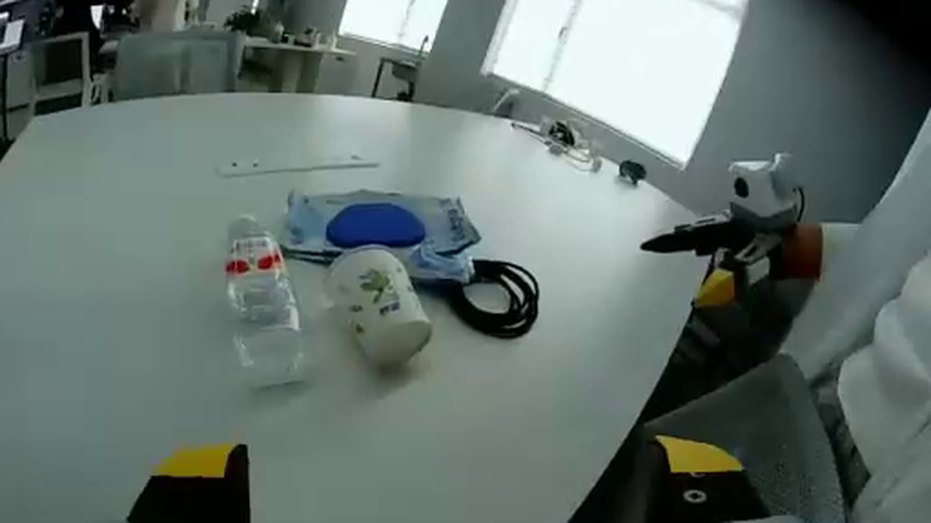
(1) Looking at this picture, how long is the paper cup in centimetres?
Solution: About 10 centimetres.
(2) Find the true width of the paper cup. Give it in centimetres.
Solution: About 6 centimetres.
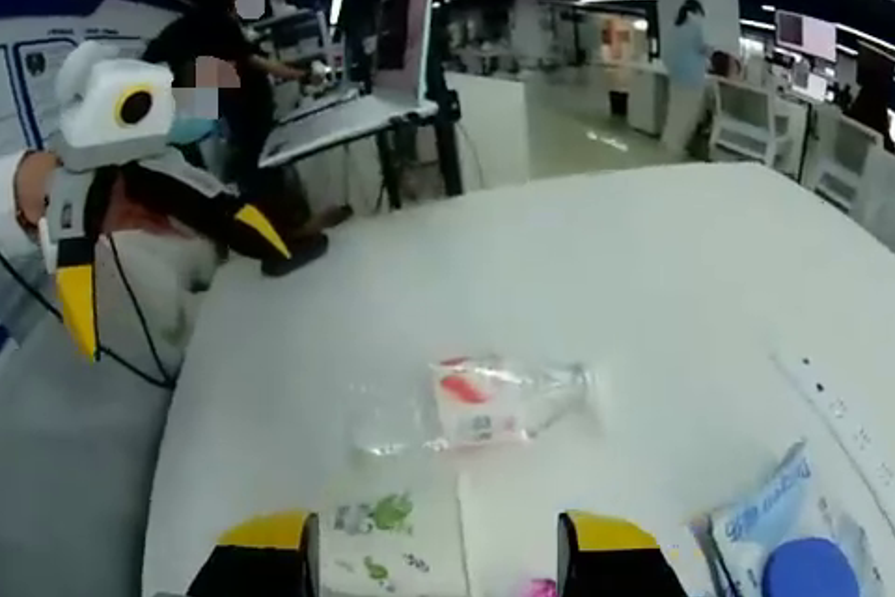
(3) Find the true width of the bottle. Give it in centimetres.
Solution: About 6 centimetres.
